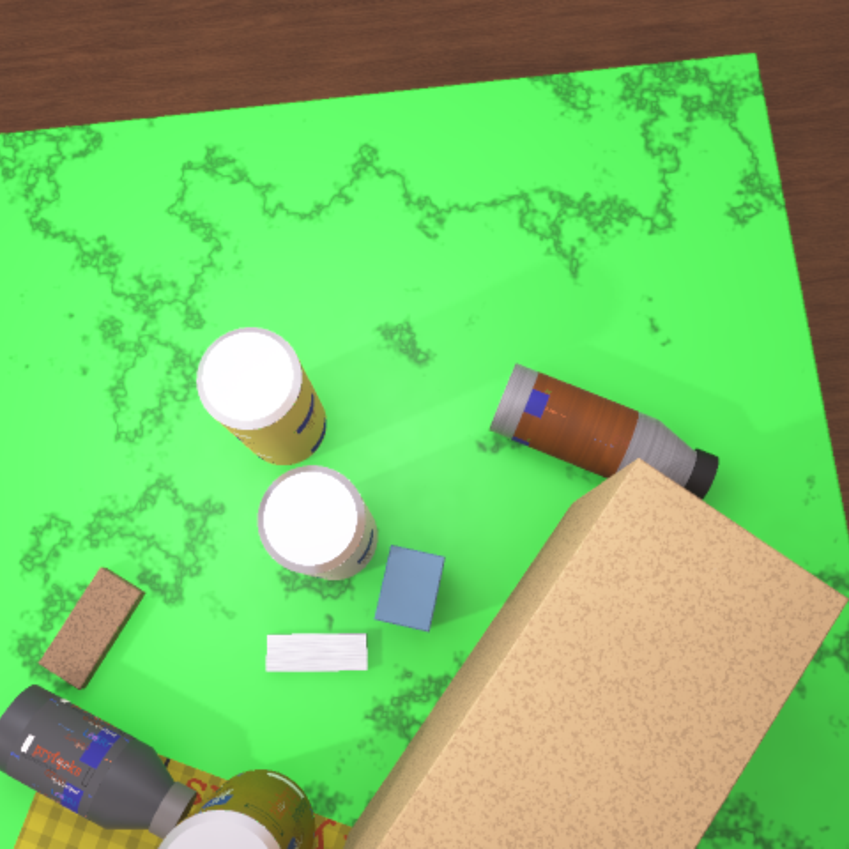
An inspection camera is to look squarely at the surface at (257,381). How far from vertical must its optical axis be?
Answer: 0°
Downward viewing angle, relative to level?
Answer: 79°
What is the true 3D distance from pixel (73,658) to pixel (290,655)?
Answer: 0.130 metres
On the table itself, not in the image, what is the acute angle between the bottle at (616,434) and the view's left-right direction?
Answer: 23°
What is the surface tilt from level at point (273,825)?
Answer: 89°
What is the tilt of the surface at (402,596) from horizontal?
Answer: 0°
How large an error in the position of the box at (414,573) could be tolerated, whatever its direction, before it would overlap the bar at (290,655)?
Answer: 0.013 metres
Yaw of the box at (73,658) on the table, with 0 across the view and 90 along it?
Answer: 59°
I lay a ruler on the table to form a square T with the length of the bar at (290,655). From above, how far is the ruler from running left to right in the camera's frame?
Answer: 89°
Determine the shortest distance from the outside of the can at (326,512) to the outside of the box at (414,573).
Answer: 0.012 metres
